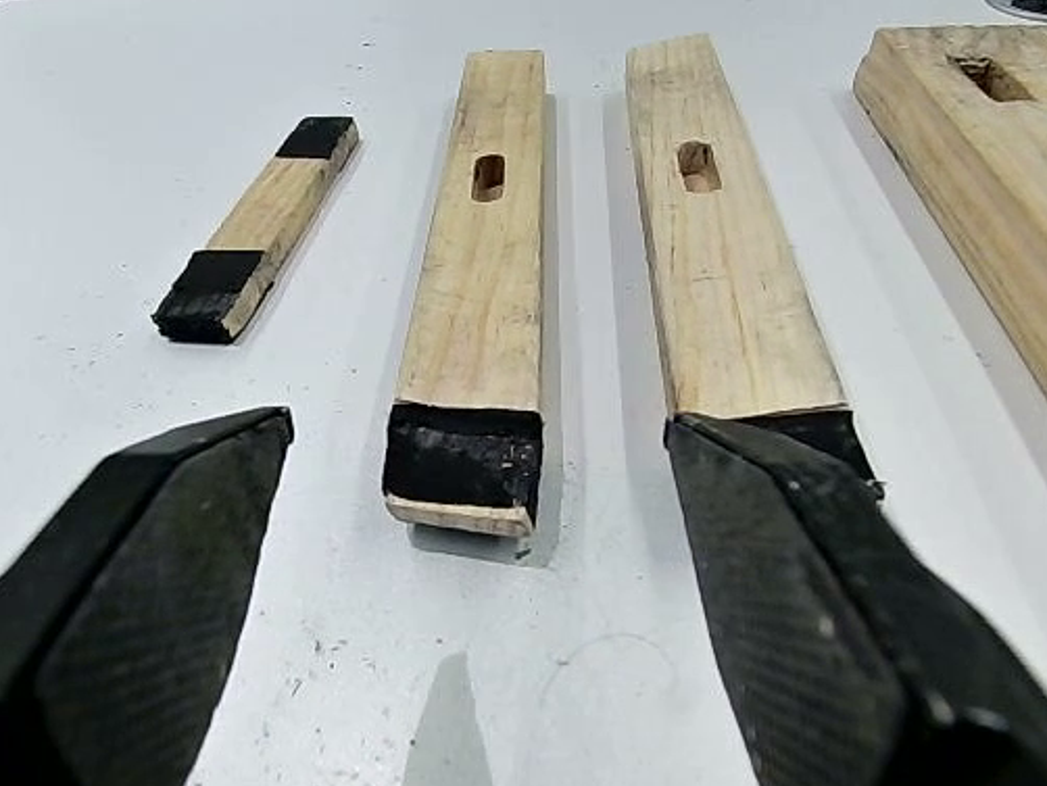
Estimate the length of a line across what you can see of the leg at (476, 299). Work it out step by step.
Real span ~ 3.6 cm
Endpoints: (415, 294), (543, 305)
Span in pixels = sqrt((543 - 415)**2 + (305 - 294)**2) = 128 px
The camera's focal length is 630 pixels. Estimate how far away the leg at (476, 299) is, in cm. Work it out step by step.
Depth = focal length * real span / span in pixels = 630 * 3.6 / 128 = 17.7 cm
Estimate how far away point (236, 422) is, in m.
0.087
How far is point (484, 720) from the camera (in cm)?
12.0
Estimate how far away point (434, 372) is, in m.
0.154
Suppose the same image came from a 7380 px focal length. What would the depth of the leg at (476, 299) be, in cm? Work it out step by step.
Depth = focal length * real span / span in pixels = 7380 * 3.6 / 128 = 207.6 cm
